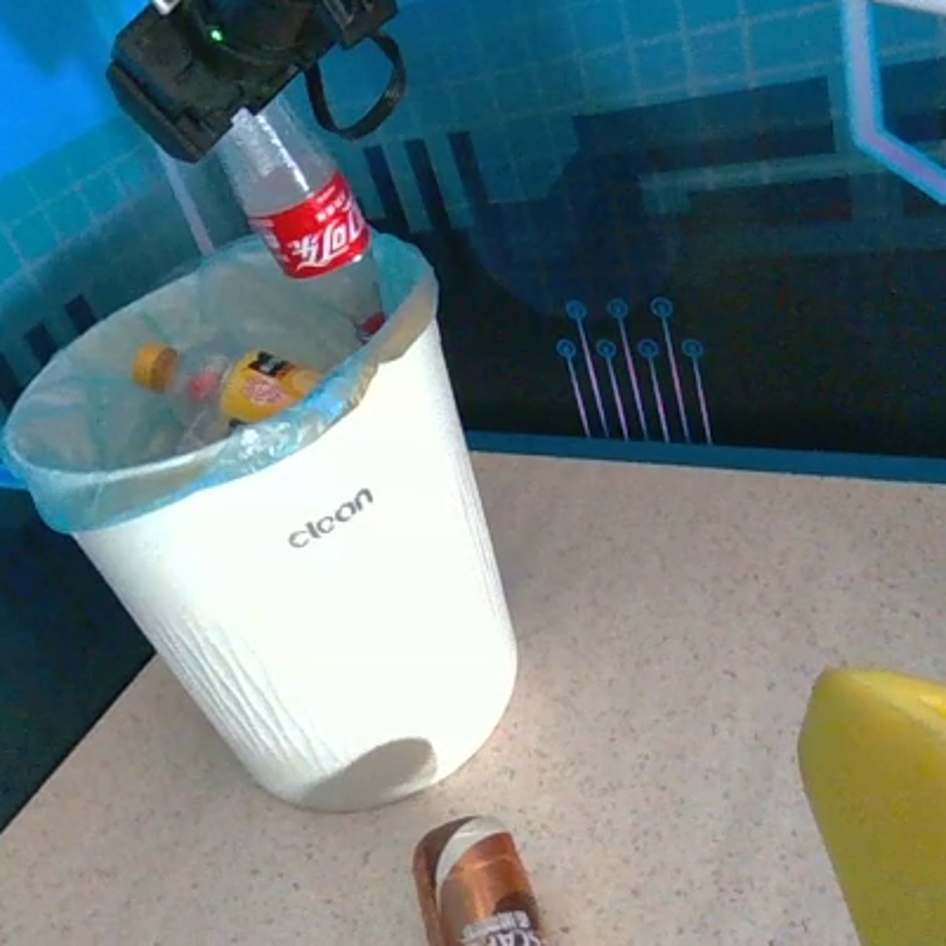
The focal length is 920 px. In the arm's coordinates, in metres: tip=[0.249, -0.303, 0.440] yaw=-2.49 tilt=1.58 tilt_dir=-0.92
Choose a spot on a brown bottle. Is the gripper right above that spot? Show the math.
Brown bottle: pixel (482, 888)
Spot straight below the gripper: below the image
Offset right in the image ~ -0.055 m
Offset up in the image ~ 0.226 m
Image right, in the arm's axes = (cos(yaw), sin(yaw)) = (cos(-2.49), sin(-2.49)) = (-0.795, -0.606)
Image up, in the arm's axes = (-sin(yaw), cos(yaw)) = (0.606, -0.795)
Move = offset right * image right + offset up * image up = -0.055 * (-0.795, -0.606) + 0.226 * (0.606, -0.795) = (0.181, -0.146) m
New position = tip + move = (0.249, -0.303) + (0.181, -0.146) = (0.430, -0.449) m
Distance to move = sqrt(0.181**2 + (-0.146)**2) = 0.233 m
Lined up (within 0.02 m)? 0.233 >= 0.02, so no
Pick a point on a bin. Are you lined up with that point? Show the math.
Bin: pixel (322, 595)
Spot straight below the gripper: below the image
Offset right in the image ~ -0.097 m
Offset up in the image ~ 0.314 m
Image right, in the arm's axes = (cos(yaw), sin(yaw)) = (cos(-2.49), sin(-2.49)) = (-0.795, -0.606)
Image up, in the arm's axes = (-sin(yaw), cos(yaw)) = (0.606, -0.795)
Move = offset right * image right + offset up * image up = -0.097 * (-0.795, -0.606) + 0.314 * (0.606, -0.795) = (0.267, -0.191) m
New position = tip + move = (0.249, -0.303) + (0.267, -0.191) = (0.516, -0.494) m
Distance to move = sqrt(0.267**2 + (-0.191)**2) = 0.328 m
Lined up (within 0.02 m)? 0.328 >= 0.02, so no
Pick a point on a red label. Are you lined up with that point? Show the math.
Red label: pixel (314, 237)
Spot straight below the gripper: below the image
Offset right in the image ~ -0.050 m
Offset up in the image ~ 0.411 m
Image right, in the arm's axes = (cos(yaw), sin(yaw)) = (cos(-2.49), sin(-2.49)) = (-0.795, -0.606)
Image up, in the arm's axes = (-sin(yaw), cos(yaw)) = (0.606, -0.795)
Move = offset right * image right + offset up * image up = -0.050 * (-0.795, -0.606) + 0.411 * (0.606, -0.795) = (0.289, -0.296) m
New position = tip + move = (0.249, -0.303) + (0.289, -0.296) = (0.538, -0.599) m
Distance to move = sqrt(0.289**2 + (-0.296)**2) = 0.414 m
Lined up (within 0.02 m)? 0.414 >= 0.02, so no
